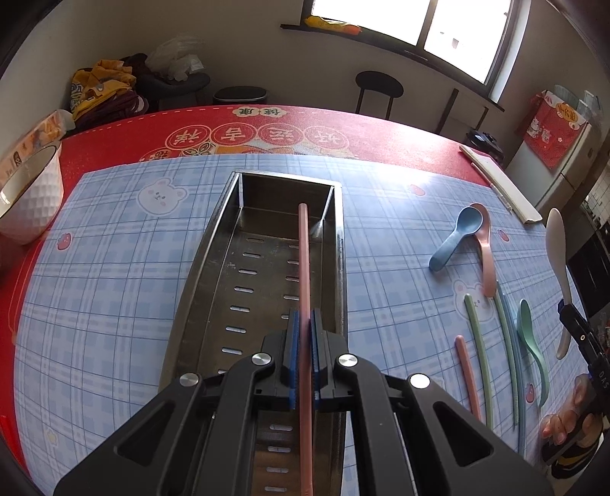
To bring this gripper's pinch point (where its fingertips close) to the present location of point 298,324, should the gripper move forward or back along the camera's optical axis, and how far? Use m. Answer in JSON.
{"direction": "back", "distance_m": 0.023}

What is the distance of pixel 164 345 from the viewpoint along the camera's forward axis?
136 millimetres

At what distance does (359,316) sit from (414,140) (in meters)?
0.414

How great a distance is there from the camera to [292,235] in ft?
0.686

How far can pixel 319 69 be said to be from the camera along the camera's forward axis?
857 millimetres

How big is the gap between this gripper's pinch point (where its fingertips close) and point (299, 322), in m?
0.015

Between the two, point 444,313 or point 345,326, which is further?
point 444,313

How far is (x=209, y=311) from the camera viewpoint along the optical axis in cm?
15.5

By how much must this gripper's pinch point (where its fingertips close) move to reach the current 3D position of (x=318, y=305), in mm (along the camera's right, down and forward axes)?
(12, 3, 38)

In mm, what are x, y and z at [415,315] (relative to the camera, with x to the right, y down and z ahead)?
(96, 53, 180)

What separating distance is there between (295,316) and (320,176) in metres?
0.202

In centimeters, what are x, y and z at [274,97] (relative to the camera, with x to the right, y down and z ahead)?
(-13.8, -75.6, 94.8)

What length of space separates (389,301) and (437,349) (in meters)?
0.062

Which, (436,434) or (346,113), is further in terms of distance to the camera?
(346,113)

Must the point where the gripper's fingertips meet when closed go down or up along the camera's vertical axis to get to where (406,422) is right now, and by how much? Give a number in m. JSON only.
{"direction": "down", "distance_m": 0.021}

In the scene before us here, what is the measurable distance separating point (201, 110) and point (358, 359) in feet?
1.553

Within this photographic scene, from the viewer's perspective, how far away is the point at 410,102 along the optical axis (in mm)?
1028

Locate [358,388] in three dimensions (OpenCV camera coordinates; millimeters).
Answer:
(18, 43, 65)

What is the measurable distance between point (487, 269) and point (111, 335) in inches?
14.53

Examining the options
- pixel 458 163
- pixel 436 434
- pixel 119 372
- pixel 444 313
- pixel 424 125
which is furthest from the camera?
pixel 424 125

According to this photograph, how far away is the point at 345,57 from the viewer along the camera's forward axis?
81.1cm

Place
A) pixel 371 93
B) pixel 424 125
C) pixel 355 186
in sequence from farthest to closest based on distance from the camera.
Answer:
pixel 424 125, pixel 371 93, pixel 355 186

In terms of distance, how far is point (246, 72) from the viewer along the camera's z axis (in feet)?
2.691

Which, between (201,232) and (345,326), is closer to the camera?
(345,326)

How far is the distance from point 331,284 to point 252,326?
0.062m

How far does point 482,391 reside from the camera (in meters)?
0.140

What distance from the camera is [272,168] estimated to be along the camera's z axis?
267mm
